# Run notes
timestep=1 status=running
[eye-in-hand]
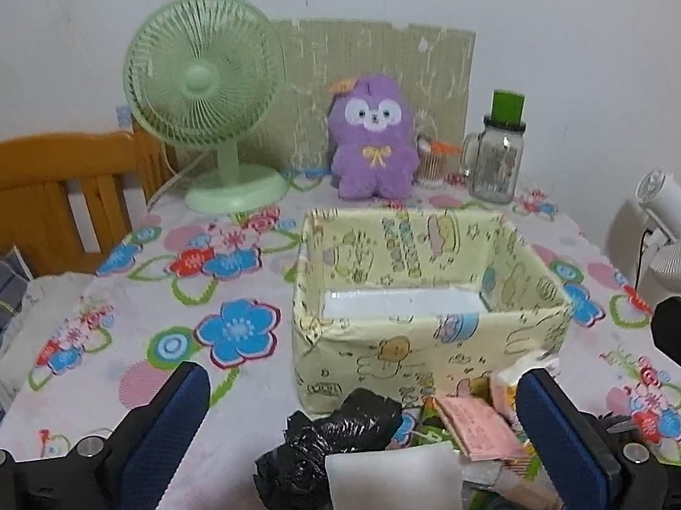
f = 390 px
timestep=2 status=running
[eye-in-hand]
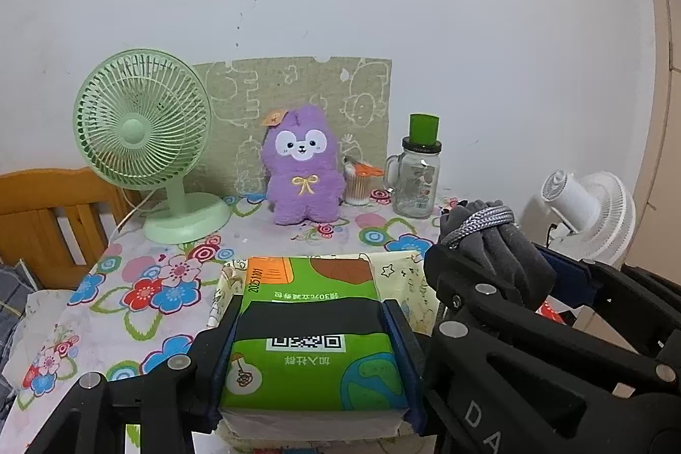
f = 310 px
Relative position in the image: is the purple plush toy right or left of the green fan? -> Right
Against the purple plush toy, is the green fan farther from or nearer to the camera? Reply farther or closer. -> Closer
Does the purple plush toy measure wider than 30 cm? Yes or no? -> No
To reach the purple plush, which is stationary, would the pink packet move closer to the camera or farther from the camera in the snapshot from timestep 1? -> Farther
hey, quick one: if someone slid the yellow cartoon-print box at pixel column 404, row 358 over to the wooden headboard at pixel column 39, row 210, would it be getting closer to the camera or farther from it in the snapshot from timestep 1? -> Farther
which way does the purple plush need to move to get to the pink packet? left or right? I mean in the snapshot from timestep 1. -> Right
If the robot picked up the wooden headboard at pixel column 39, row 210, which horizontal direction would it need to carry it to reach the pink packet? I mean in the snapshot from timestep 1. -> Right
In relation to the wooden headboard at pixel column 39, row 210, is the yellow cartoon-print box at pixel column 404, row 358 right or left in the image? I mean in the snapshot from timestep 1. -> Right
